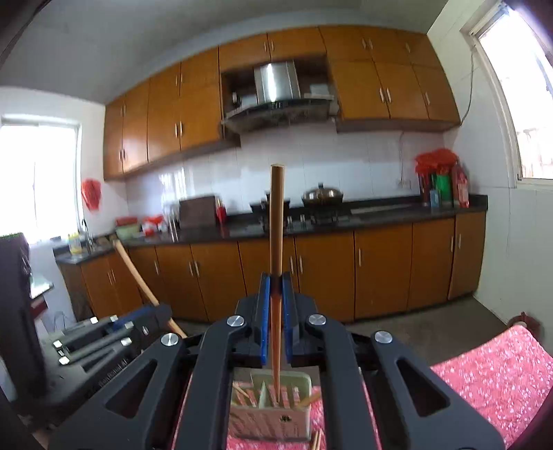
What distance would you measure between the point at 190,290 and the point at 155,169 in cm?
141.7

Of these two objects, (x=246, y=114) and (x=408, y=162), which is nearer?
(x=246, y=114)

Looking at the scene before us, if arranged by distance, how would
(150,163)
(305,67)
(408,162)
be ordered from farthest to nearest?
(150,163)
(408,162)
(305,67)

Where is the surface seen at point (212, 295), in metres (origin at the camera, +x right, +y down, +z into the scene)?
(-0.487, 0.543, 1.530)

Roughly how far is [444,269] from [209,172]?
87.96 inches

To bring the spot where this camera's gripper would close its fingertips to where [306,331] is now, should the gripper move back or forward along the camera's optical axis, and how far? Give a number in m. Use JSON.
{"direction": "back", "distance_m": 0.053}

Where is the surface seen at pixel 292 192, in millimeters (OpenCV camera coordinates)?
(143, -288, 1882)

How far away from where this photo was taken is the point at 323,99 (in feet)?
4.189

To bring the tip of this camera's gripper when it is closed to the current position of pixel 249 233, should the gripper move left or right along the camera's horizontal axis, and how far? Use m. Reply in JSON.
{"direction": "left", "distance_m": 0.181}

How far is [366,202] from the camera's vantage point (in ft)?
5.769

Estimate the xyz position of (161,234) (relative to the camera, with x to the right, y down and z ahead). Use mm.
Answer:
(-1127, 93, 1887)

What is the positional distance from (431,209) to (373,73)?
3.798 feet

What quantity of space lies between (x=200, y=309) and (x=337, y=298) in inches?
42.44

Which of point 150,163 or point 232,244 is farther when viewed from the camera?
point 150,163

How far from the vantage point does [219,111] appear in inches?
59.02

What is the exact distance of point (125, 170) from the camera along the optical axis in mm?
1763

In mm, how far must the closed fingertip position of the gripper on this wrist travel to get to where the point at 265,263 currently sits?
1299

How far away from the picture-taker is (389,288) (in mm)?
1292

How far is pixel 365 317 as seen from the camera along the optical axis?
4.476 feet

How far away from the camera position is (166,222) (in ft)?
6.755

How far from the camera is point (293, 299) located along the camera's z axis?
3.68 inches

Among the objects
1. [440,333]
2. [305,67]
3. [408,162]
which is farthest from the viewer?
[408,162]

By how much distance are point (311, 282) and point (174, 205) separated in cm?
154.4

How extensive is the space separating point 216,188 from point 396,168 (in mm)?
1710

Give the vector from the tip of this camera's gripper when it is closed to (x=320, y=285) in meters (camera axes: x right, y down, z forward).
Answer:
(0.295, 0.367, 1.245)

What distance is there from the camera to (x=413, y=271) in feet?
4.069
